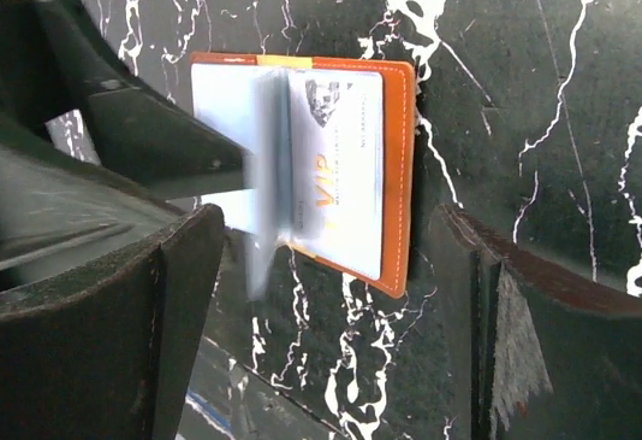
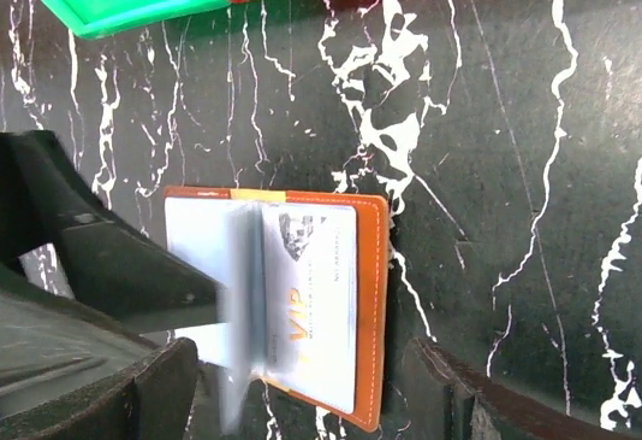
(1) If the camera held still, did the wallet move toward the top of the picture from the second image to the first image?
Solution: yes
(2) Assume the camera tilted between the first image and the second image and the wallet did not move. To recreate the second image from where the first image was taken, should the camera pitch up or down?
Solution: up
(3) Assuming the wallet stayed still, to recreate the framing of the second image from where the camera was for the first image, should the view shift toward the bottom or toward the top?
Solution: toward the top
